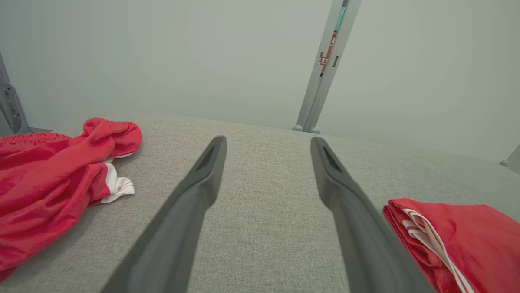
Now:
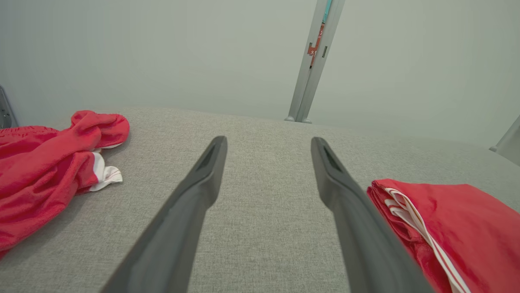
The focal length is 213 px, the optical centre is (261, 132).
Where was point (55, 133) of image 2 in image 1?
[67, 140]
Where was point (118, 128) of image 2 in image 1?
[130, 137]
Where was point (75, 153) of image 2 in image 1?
[89, 164]
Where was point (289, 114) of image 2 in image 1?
[297, 123]
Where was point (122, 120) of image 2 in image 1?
[134, 128]
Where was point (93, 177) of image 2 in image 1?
[105, 189]
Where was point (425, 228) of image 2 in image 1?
[445, 252]
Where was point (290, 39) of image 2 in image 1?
[301, 48]
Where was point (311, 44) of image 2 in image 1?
[322, 53]
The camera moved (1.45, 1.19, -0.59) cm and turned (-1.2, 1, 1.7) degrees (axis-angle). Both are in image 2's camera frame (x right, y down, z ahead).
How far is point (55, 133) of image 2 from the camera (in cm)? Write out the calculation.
Match in image 1: (67, 140)
Lens distortion: too large to triangulate
Depth by eye ≈ 26.4 cm
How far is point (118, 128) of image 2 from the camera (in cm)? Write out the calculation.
Match in image 1: (130, 137)
Lens distortion: small
With the camera's turn undone = (130, 137) rotated by (1.2, -1, -1.7) degrees = (125, 137)
Disparity in y = 137 − 128 = 9 px, too small to triangulate
Depth by eye ≈ 28.7 cm
